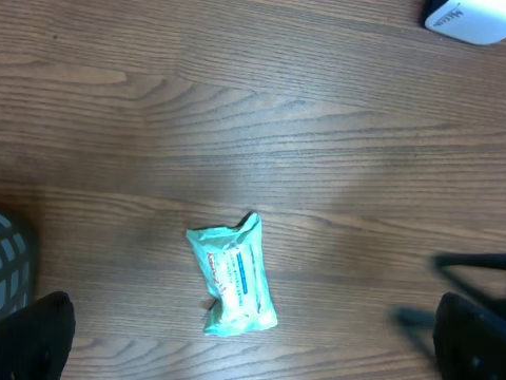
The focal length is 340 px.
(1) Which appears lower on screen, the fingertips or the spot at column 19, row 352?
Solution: the spot at column 19, row 352
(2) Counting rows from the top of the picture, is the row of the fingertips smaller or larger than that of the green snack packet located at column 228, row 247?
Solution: larger
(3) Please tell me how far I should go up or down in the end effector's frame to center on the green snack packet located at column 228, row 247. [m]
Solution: down: 0.133
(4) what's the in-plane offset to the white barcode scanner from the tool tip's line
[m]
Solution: right: 0.232; up: 0.075
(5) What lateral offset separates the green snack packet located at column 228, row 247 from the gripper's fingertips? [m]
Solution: left: 0.022
